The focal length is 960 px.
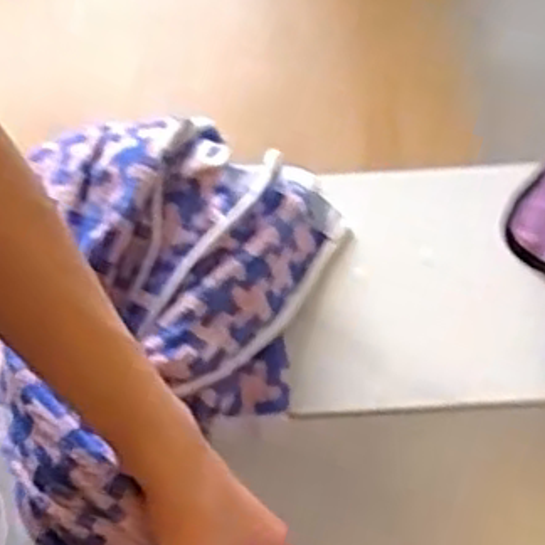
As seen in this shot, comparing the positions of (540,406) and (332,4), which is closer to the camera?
(540,406)

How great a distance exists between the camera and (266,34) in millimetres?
1917

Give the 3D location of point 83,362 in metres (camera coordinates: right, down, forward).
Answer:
(-0.095, 0.046, 0.485)

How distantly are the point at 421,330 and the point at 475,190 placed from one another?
11.0 centimetres

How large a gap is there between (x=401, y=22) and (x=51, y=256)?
65.05 inches

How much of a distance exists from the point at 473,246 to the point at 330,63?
1.33 meters

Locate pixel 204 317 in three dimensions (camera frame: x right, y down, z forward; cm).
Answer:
(-4.2, 2.8, 59.1)

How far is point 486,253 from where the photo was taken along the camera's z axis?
2.180ft

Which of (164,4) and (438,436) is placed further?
(164,4)

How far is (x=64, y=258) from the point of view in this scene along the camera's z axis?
0.47 metres

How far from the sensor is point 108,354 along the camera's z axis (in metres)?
0.48

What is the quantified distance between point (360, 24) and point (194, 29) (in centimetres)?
36.2

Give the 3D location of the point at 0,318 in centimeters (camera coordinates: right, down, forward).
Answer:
(-13.4, 2.3, 48.0)

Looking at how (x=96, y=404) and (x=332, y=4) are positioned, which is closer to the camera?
(x=96, y=404)

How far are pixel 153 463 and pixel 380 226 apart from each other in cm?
26.5

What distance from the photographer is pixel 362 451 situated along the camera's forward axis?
64.7 centimetres

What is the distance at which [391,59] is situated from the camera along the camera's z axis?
1.98m

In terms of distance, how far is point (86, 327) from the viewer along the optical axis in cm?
47.8

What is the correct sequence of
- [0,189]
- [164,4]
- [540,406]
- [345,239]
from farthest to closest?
[164,4]
[345,239]
[540,406]
[0,189]

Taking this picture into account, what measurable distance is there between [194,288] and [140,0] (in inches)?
56.34

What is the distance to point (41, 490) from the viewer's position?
526mm

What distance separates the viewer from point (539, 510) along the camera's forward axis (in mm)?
631

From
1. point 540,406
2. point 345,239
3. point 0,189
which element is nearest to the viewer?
point 0,189
